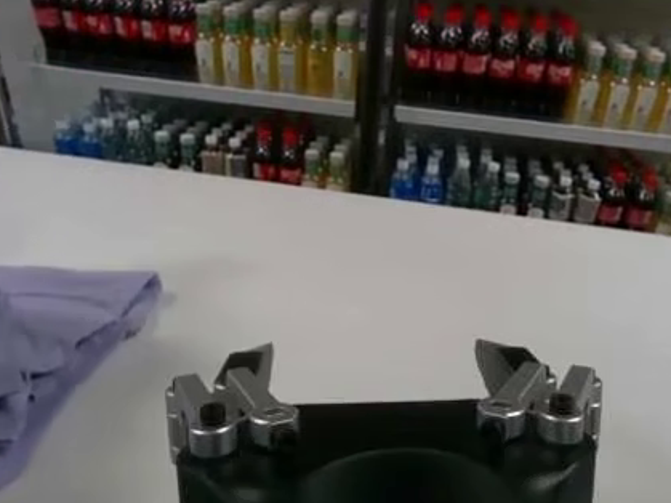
From the viewpoint of this photo, the spot at column 273, row 333 is 403 millimeters away.
The spot at column 95, row 7 sits 1401 millimeters from the camera.
The camera's distance to the spot at column 24, row 186 comes out to 610 millimeters.
The camera sees the spot at column 598, row 36 at a depth of 1328 millimeters.
The camera sees the spot at column 47, row 125 at a depth of 1571 millimeters.
